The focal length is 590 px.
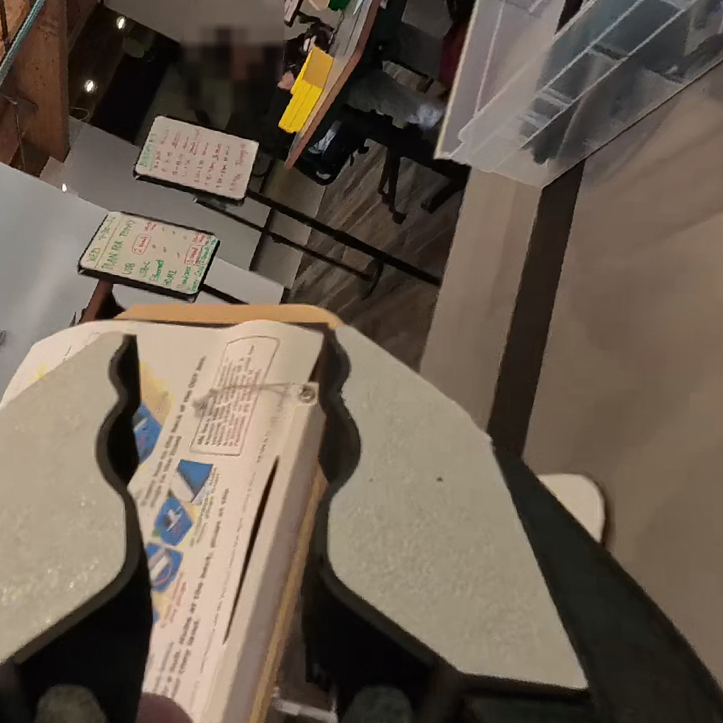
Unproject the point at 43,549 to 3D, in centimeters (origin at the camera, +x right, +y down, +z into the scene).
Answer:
(-4.0, 2.4, 6.7)

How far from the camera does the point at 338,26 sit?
9.489ft

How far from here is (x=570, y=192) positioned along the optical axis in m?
0.55

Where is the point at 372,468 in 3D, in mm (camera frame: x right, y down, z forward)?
(0, 16, 90)

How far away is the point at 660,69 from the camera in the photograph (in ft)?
1.52

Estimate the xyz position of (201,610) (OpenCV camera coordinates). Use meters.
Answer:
(-0.091, 0.140, 0.315)

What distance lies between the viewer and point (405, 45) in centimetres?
302.4

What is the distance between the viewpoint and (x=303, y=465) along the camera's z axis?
338mm

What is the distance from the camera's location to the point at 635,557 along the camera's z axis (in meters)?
0.35

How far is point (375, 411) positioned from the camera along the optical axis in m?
0.10

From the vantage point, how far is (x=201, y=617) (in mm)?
313

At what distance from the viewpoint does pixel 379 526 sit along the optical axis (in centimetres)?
8.0
